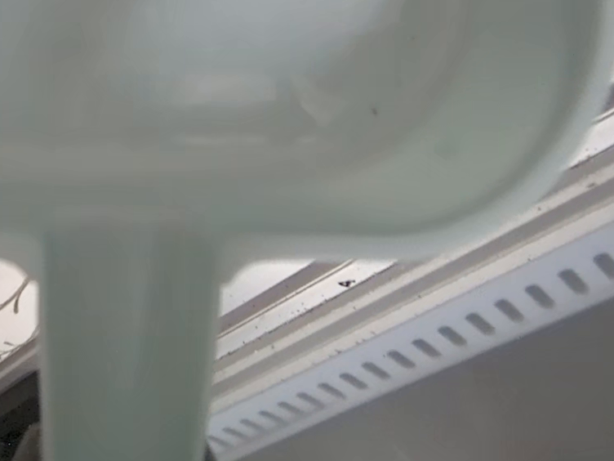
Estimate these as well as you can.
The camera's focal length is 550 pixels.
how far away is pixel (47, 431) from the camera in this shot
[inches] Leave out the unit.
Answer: 2.6
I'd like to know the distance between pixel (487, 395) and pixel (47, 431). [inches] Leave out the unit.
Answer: 10.1
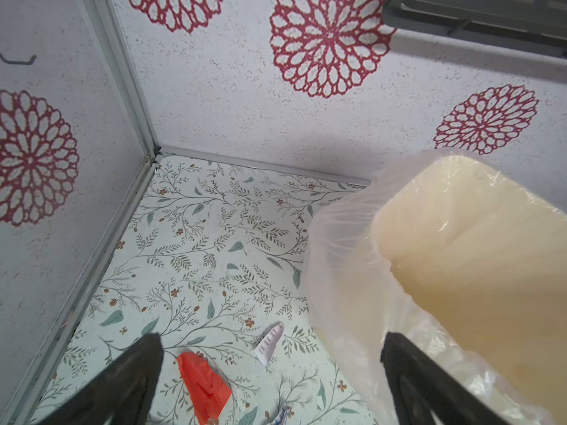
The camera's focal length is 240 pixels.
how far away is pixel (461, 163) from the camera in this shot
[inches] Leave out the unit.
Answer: 11.1
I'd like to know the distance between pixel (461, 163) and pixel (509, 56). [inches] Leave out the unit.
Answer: 11.8
